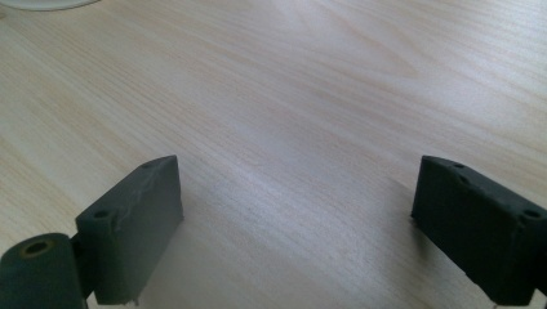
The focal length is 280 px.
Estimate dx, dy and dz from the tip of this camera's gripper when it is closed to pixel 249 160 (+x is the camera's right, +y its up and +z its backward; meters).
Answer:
(-0.018, 0.004, -0.002)

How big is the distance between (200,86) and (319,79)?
0.057 m

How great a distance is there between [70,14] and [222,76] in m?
0.103

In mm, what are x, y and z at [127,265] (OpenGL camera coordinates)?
(-32, -25, -61)

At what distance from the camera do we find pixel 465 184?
7.1 cm

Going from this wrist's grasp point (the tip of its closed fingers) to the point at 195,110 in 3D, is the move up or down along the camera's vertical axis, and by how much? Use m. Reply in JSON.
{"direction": "up", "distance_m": 0.026}

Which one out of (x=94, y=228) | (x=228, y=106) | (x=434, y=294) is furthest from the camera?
(x=228, y=106)

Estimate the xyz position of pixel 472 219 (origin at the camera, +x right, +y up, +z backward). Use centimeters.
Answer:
(4.9, -1.6, -6.9)

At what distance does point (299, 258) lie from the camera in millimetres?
95

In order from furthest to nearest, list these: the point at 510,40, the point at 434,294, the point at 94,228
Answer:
the point at 510,40 > the point at 434,294 > the point at 94,228

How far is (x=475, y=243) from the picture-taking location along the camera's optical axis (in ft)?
0.225

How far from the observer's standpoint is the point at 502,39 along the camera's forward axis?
14.9cm

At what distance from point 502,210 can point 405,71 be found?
0.313 feet

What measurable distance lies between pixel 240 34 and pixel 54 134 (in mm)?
100

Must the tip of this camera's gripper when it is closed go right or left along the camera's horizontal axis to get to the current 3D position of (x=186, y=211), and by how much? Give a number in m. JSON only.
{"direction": "left", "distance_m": 0.041}

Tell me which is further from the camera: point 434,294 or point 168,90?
point 168,90

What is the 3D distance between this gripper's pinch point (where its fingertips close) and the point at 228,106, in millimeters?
43

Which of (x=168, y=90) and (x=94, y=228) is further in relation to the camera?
(x=168, y=90)

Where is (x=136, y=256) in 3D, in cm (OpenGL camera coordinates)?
(-3.2, -2.4, -6.4)

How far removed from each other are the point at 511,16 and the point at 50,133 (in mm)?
242

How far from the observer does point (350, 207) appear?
0.345ft

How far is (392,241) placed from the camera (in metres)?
0.099

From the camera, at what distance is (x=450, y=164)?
81 mm

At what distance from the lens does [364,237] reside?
10.0cm

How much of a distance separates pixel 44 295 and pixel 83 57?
135mm

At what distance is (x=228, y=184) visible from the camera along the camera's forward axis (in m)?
0.108
